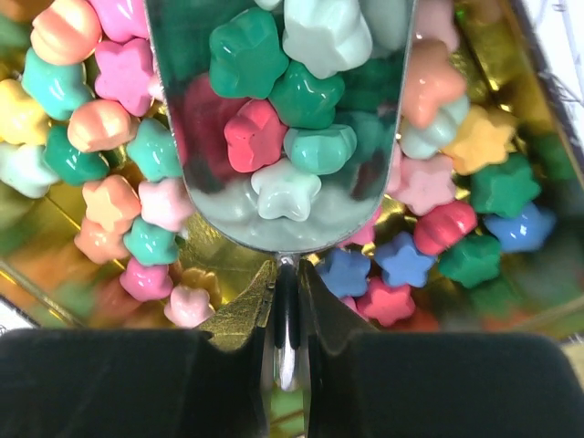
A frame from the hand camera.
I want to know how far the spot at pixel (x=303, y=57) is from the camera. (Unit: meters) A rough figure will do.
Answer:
0.10
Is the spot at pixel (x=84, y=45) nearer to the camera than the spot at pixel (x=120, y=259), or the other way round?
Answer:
spot at pixel (x=84, y=45)
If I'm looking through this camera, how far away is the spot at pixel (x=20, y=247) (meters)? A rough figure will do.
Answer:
0.13
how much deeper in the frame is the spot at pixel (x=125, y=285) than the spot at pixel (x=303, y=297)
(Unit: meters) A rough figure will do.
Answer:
0.05
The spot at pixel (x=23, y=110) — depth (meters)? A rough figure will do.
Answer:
0.13
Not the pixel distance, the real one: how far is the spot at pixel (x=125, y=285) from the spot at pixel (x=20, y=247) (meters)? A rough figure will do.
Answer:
0.04
